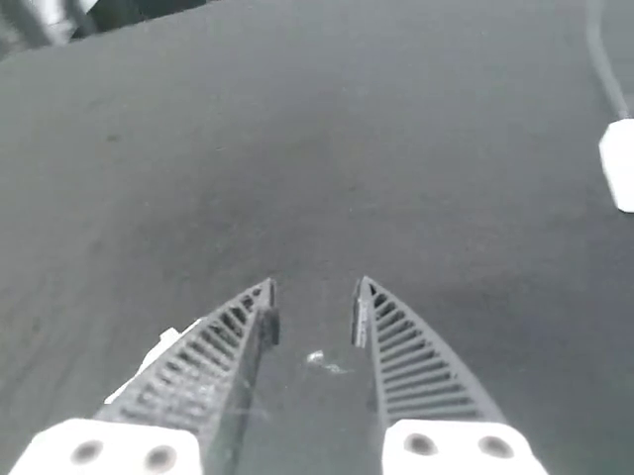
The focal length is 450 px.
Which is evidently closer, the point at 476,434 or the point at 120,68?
the point at 476,434

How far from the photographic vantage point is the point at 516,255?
8.46 inches

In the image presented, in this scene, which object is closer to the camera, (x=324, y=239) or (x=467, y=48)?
(x=324, y=239)

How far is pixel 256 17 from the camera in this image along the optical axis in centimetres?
35.6

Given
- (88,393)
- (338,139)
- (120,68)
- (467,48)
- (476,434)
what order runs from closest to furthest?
(476,434)
(88,393)
(338,139)
(467,48)
(120,68)

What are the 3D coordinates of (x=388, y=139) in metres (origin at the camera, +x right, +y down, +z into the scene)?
(0.046, -0.055, 0.267)

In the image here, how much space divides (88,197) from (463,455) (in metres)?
0.26

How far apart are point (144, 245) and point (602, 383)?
225 mm

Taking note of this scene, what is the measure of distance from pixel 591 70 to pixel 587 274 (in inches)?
5.71

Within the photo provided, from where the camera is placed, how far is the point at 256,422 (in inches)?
7.44

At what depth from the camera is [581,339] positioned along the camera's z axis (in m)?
0.19

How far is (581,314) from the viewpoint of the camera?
0.20m

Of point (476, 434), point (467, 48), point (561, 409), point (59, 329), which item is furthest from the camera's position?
point (467, 48)

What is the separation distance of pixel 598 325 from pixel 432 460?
156mm

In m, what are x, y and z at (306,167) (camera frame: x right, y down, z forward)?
(-0.003, -0.038, 0.263)

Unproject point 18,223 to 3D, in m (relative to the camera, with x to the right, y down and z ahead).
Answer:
(-0.176, -0.005, 0.271)

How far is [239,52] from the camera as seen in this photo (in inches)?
13.07

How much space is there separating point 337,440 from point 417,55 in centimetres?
24.6

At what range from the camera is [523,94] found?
27.2 cm

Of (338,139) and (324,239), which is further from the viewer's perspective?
(338,139)

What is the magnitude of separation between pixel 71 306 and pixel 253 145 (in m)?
0.14

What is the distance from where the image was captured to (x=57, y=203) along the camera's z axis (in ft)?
0.90

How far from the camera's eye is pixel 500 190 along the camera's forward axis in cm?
23.6
